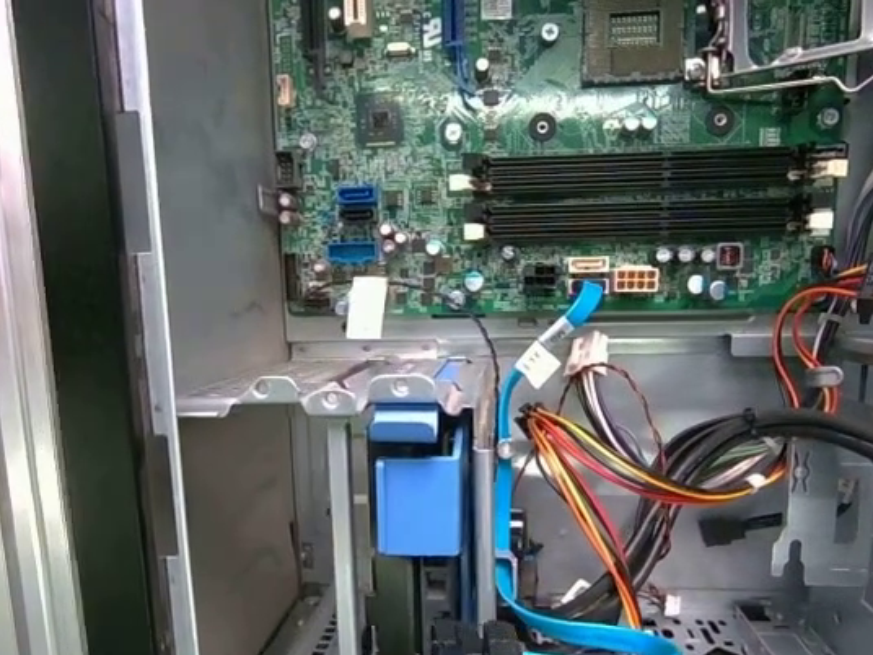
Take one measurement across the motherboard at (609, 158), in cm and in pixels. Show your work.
Real span ≈ 23.8 cm
Endpoints: (277, 158), (844, 158)
Span in the image = 844 - 277 = 567 px
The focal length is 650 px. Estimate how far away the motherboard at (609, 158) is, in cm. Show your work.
Distance = focal length · real span / span in the image = 650 · 23.8 / 567 = 27.3 cm
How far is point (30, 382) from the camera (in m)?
0.345
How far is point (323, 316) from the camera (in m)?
0.308
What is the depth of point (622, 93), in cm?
27.5
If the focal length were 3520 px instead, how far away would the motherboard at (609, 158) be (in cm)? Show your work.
Distance = focal length · real span / span in the image = 3520 · 23.8 / 567 = 147.8 cm
